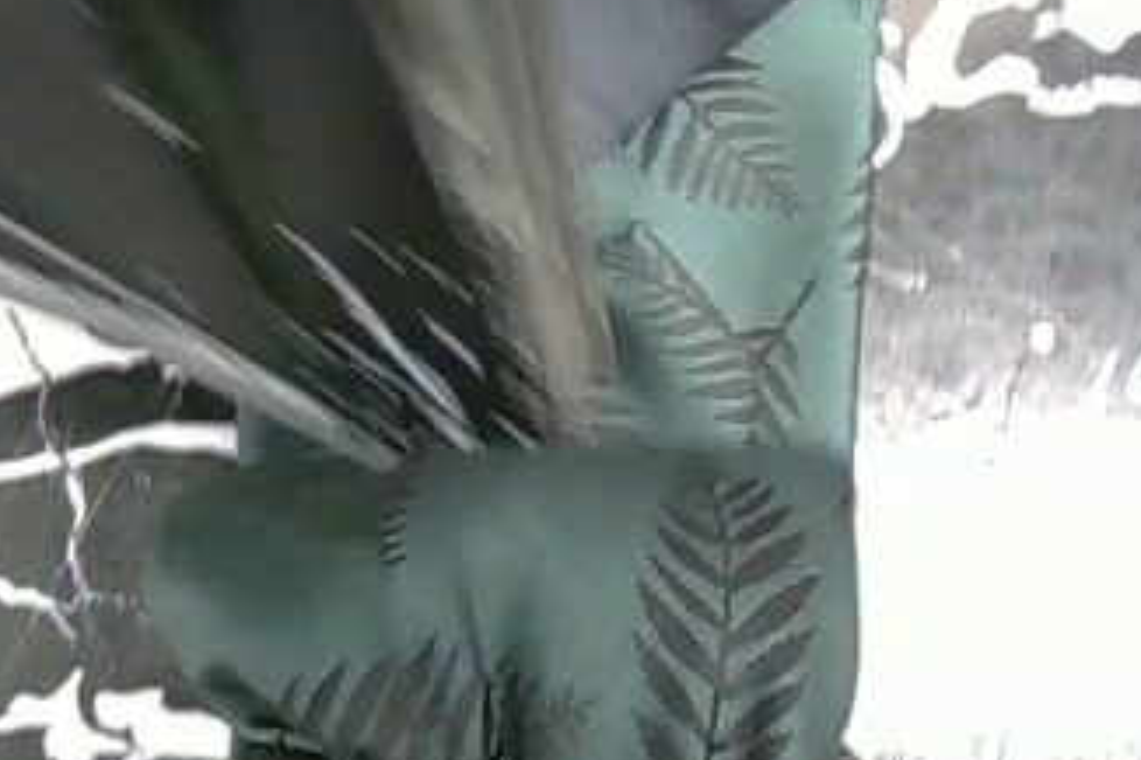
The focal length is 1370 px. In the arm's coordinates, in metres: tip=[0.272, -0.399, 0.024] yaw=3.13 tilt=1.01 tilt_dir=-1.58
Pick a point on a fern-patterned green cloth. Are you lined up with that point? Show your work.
Fern-patterned green cloth: at (575, 663)
Where the gripper would land if lowered vertically: (589, 694)
Offset right in the picture ≈ -0.001 m
Offset up in the picture ≈ 0.002 m
Picture right, in the arm's axes = (cos(yaw), sin(yaw)) = (cos(3.13), sin(3.13)) = (-1.000, 0.012)
Picture up, in the arm's axes = (-sin(yaw), cos(yaw)) = (-0.012, -1.000)
Move = offset right × picture right + offset up × picture up = -0.001 × (-1.000, 0.012) + 0.002 × (-0.012, -1.000) = (0.001, -0.002) m
New position = tip + move = (0.272, -0.399) + (0.001, -0.002) = (0.273, -0.401) m
Length of the move = √(0.001² + (-0.002)²) = 0.002 m
Lined up (within 0.02 m)? 0.002 < 0.02, so yes
